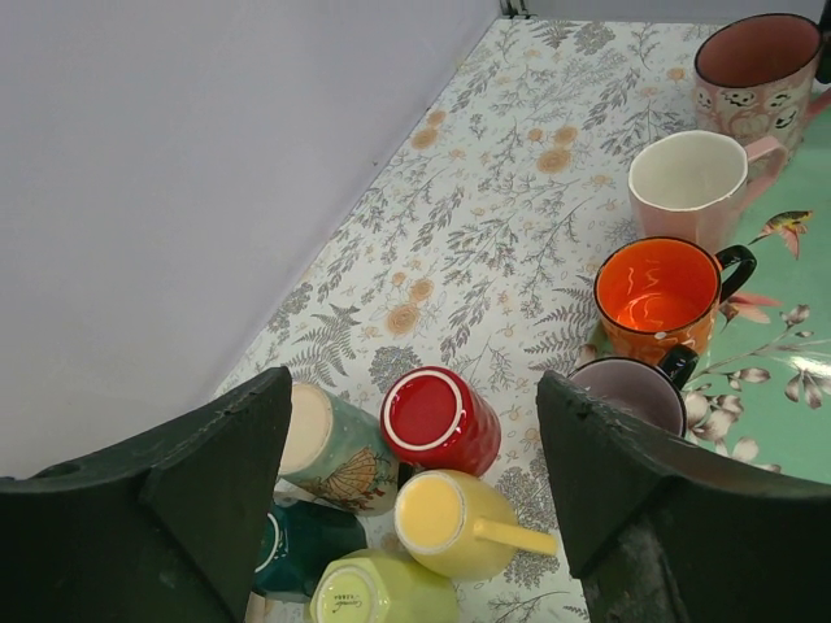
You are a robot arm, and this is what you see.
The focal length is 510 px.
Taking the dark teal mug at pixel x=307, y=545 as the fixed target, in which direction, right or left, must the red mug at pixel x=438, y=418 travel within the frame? left
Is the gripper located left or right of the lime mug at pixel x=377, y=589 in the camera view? right
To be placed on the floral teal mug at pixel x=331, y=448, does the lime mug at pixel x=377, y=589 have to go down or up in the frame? up
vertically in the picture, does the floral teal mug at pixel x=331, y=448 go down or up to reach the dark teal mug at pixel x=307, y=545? down
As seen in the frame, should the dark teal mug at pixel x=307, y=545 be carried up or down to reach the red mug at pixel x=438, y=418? up
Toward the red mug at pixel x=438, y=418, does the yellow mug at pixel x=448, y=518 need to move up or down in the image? up
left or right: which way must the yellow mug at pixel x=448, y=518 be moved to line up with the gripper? left
